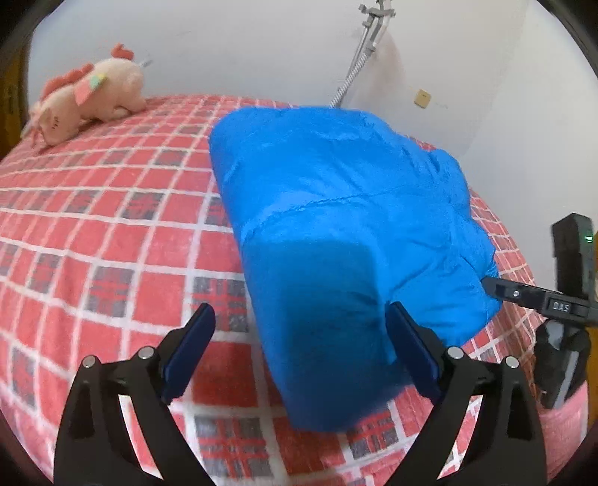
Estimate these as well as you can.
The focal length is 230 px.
Q: i need the depth for the blue padded jacket near x=336, y=209
A: I'd say 12.3 cm.
Q: Let me know the depth of the point at x=268, y=153.
A: 15.1 cm.
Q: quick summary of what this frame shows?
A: A wrist-camera view of black gripper fingers over a bed with a red checked cover, with a puffy blue padded item on it, a plush toy at the far left and part of another black robotic device on the right.
Q: what is distance between the metal hose near x=357, y=68 and the red checked bedspread near x=112, y=232
A: Roughly 89.2 cm in a straight line.
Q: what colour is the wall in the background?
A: The wall is white or off-white.
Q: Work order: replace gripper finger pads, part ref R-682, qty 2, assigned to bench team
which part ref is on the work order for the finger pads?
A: The part ref is R-682.
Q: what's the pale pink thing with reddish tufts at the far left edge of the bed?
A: It looks like a plush stuffed toy.
Q: Say the depth of the red checked bedspread near x=112, y=232.
A: 16.0 cm or so.
